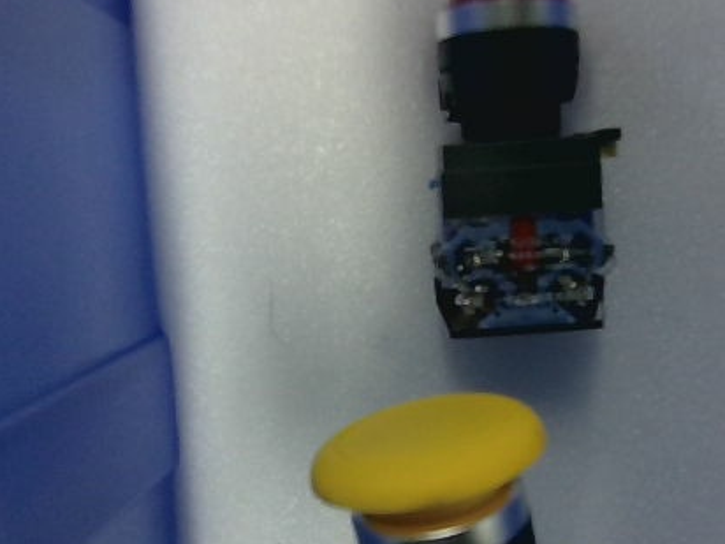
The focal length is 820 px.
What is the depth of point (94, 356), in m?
0.164
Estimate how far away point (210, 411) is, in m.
0.202
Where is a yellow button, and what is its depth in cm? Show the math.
Location: (428, 455)
Endpoints: (312, 470), (546, 439)
Apparent size = √((546 - 312)² + (470 - 439)²) = 236 px
Real size ≈ 4.4 cm
Depth = focal length · real size / apparent size = 820 · 4.4 / 236 = 15.3 cm
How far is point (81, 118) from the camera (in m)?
0.162
